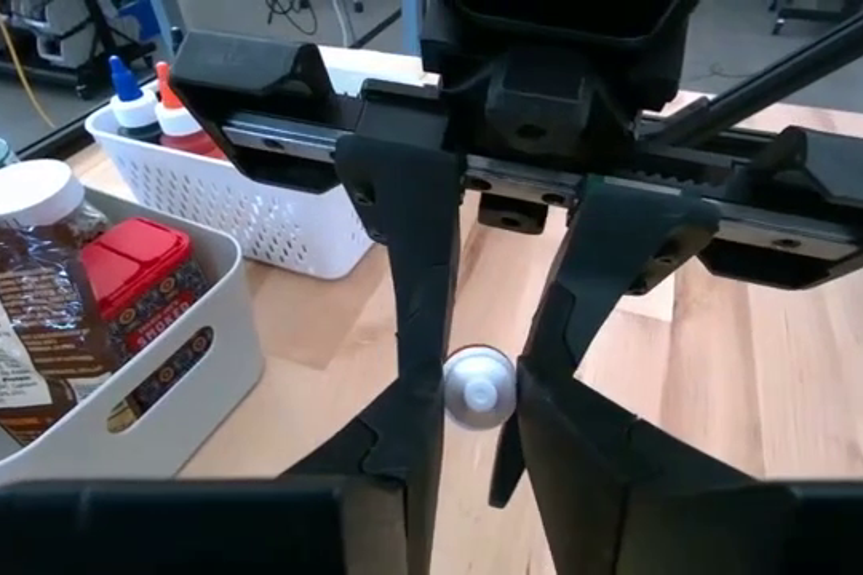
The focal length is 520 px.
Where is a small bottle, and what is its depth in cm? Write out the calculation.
Position in the image: (135, 101)
Endpoints: (110, 103), (154, 96)
Apparent span = √((154 - 110)² + (103 - 96)²) = 45 px
Actual span ≈ 2.9 cm
Depth = focal length × actual span / apparent span = 520 × 2.9 / 45 = 33.5 cm
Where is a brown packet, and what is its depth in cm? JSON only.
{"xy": [13, 328], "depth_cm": 20.4}
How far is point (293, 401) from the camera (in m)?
0.28
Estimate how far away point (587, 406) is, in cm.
7.9
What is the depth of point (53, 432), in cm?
17.8
